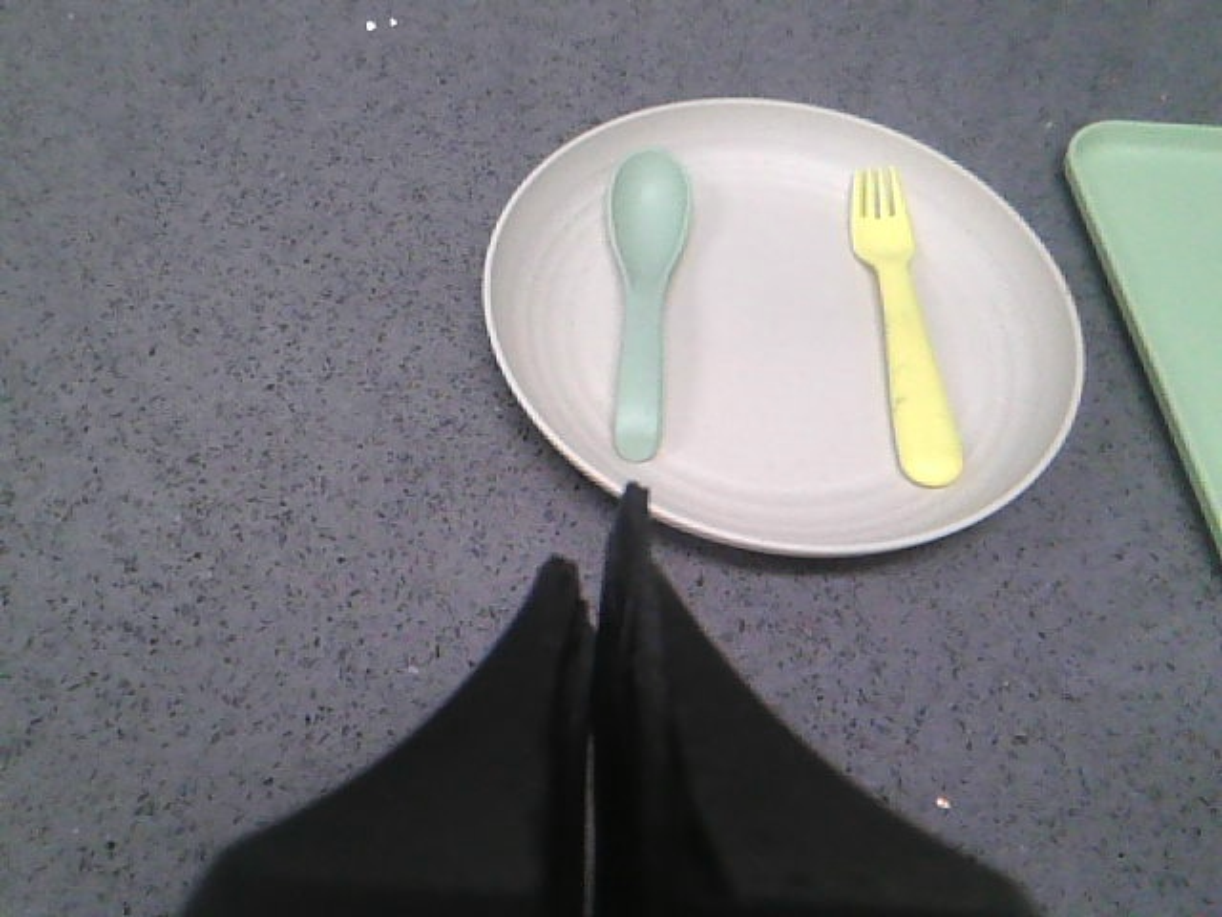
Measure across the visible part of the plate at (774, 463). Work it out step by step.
True size: about 22.3 cm
Edge pixels: (486, 268), (1079, 387)
Size in the image = sqrt((1079 - 486)^2 + (387 - 268)^2) = 605 px
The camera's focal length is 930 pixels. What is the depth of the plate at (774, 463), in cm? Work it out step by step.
Distance from the camera = focal length * true size / size in the image = 930 * 22.3 / 605 = 34.3 cm
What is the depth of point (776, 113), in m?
0.427
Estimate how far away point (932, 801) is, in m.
0.282
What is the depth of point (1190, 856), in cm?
27.7
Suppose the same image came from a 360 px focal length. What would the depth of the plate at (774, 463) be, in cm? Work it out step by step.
Distance from the camera = focal length * true size / size in the image = 360 * 22.3 / 605 = 13.3 cm
